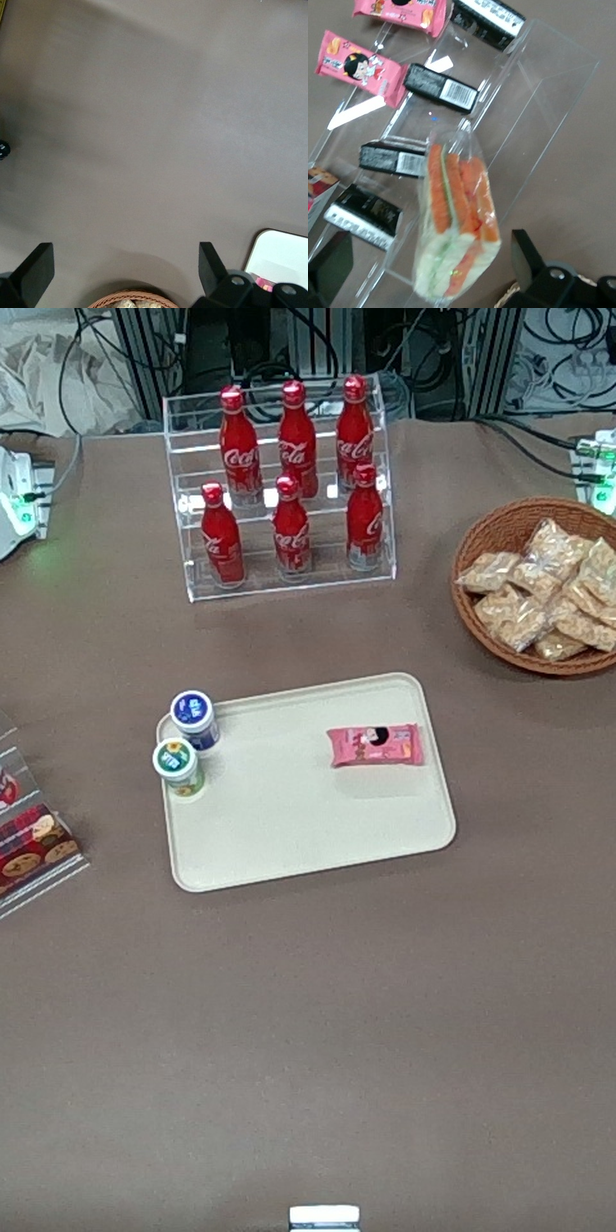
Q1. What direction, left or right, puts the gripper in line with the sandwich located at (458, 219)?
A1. right

